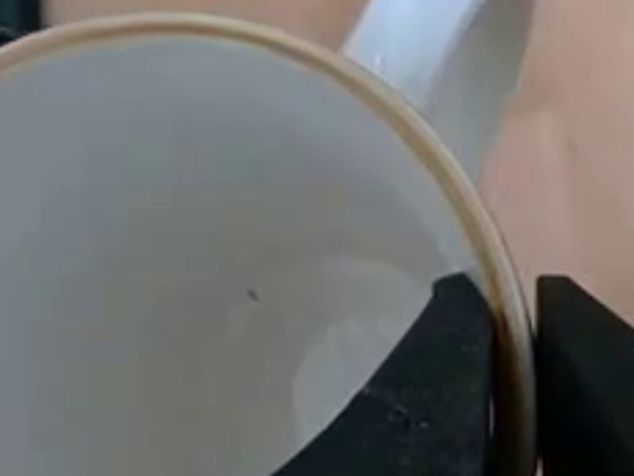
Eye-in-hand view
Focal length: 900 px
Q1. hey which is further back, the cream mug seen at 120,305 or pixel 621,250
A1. Pixel 621,250

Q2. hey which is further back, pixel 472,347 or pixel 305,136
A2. Pixel 305,136

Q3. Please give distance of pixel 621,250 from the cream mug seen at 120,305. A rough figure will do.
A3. 22 cm

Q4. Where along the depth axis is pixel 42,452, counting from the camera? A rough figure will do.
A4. 14 cm

